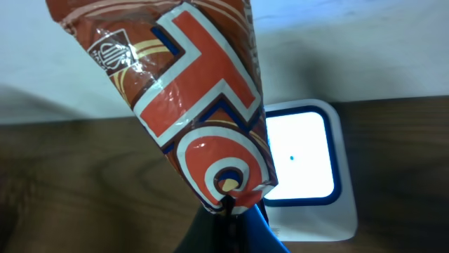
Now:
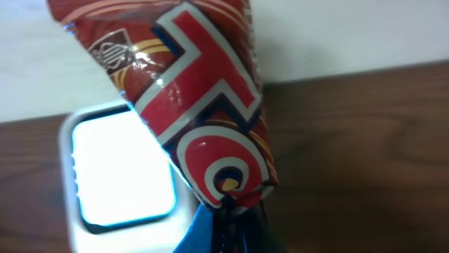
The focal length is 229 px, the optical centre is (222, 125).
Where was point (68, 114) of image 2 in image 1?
hidden
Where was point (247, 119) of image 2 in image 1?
moved
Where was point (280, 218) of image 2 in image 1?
[411, 222]
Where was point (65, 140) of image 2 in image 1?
hidden
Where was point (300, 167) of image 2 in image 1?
[432, 179]
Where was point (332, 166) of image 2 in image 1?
out of view
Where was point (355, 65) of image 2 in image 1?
out of view
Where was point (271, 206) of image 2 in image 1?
[401, 210]
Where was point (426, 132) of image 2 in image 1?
out of view
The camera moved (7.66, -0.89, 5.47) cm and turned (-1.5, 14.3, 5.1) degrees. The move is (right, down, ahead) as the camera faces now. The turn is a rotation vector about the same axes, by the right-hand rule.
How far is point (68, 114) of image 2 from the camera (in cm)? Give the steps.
Match in image 1: hidden, so can't triangulate
Depth ≈ 28.5 cm
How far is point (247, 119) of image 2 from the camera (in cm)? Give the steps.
Match in image 1: it moved, so can't triangulate
Depth ≈ 6.8 cm
